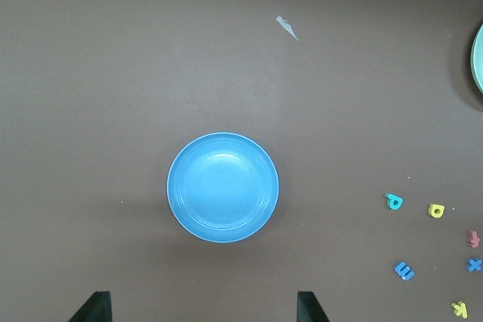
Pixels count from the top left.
> Find the depth of the blue plate at <223, 178>. A rough figure will do. Spell it out.
five hundred seventy-seven millimetres
> Say the move that gets the fingers lined up with the blue plate at <223, 178>. A rough figure will do. Spell it out.
right: seven millimetres, then up: twenty-six millimetres
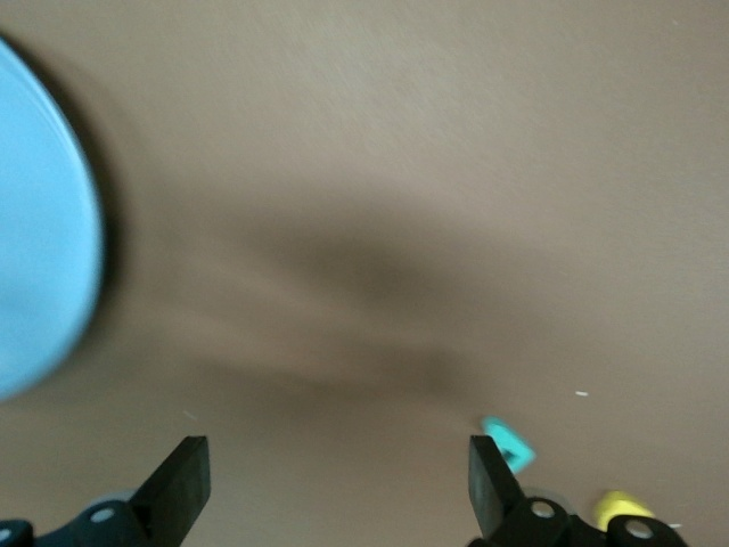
> Find the depth of the blue plate at <51, 250>. A rough figure will do. Spell it out.
two hundred twenty-one millimetres
> Say the move that gets the fingers lined up with the blue plate at <51, 250>. A rough figure will do. Spell it out.
left: one hundred fifty millimetres, then up: seventy-one millimetres
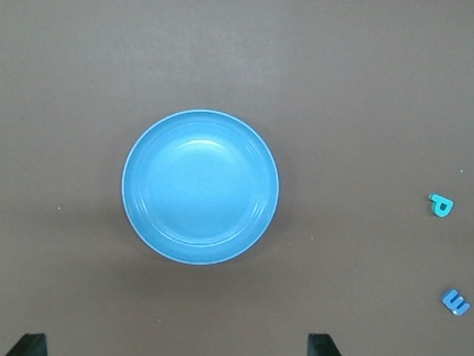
> Find the depth of the blue plate at <198, 177>. A rough figure will do. Spell it out.
five hundred seventy-five millimetres
